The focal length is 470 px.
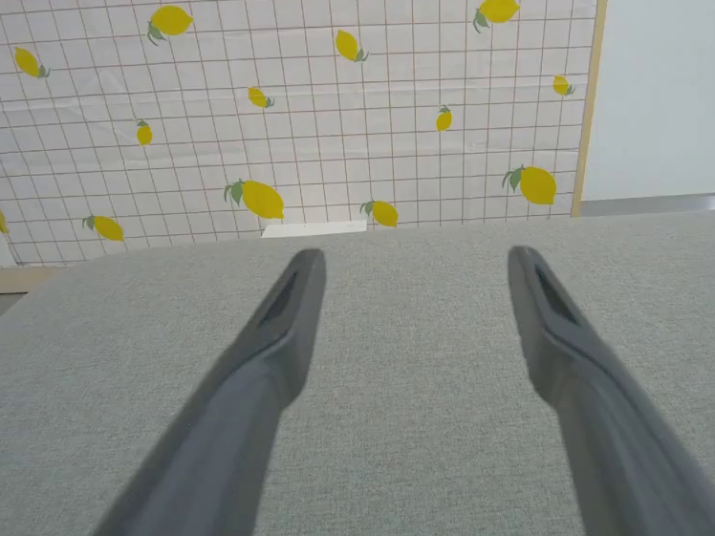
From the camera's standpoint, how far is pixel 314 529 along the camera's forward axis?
0.232 m

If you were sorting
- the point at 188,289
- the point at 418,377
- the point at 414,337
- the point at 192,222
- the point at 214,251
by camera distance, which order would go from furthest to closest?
1. the point at 192,222
2. the point at 214,251
3. the point at 188,289
4. the point at 414,337
5. the point at 418,377

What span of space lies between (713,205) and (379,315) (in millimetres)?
1252

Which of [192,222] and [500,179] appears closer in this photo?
[500,179]

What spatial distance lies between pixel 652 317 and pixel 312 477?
25.2 cm

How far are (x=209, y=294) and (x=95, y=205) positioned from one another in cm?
77.9

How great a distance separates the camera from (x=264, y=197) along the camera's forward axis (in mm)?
1012

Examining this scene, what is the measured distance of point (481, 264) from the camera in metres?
0.404

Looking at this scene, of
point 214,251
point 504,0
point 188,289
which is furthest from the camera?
point 504,0

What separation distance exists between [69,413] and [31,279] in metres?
1.024

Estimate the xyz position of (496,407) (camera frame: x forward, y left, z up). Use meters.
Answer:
(0.272, -0.081, -0.081)

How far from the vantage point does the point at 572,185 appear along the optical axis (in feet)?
3.176

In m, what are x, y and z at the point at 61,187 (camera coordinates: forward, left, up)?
(1.020, 0.624, 0.172)

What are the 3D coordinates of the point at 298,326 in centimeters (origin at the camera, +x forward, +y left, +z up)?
(9.0, 1.1, -1.1)

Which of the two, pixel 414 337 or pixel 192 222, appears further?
pixel 192 222

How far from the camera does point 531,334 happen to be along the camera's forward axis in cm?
9.3

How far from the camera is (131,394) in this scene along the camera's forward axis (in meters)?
0.321

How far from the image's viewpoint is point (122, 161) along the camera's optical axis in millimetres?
983

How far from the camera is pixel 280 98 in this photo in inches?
35.40

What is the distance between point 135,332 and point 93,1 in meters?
0.743

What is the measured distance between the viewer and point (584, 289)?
13.97 inches

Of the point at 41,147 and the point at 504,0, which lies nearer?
the point at 504,0

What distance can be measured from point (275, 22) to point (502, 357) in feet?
2.521
